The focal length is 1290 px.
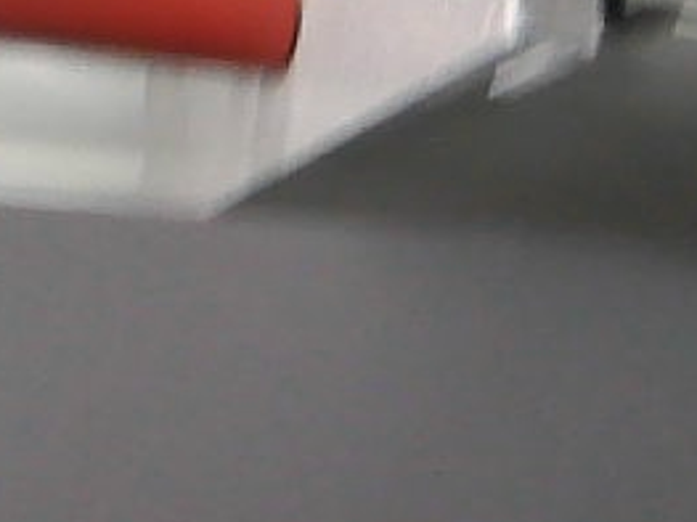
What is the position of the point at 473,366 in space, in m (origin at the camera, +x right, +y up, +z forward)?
(0.050, -0.043, 0.531)

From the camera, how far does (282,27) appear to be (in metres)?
0.776

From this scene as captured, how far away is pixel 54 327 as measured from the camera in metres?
0.462

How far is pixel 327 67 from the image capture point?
2.388 feet

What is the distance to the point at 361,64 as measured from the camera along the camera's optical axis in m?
0.678

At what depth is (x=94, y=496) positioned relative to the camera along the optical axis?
45.4 centimetres

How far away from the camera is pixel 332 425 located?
499mm

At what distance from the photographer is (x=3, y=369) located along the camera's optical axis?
0.452m

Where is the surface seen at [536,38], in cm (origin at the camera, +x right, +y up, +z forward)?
(7.5, 9.0, 53.6)

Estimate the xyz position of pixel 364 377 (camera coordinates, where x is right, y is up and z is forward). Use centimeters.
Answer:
(0.6, -4.6, 51.0)

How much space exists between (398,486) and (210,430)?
0.078 metres

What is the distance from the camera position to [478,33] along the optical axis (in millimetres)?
559

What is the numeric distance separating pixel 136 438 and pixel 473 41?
0.746ft

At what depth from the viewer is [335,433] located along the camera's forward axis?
49.9 centimetres

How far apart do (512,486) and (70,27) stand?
38.4 centimetres
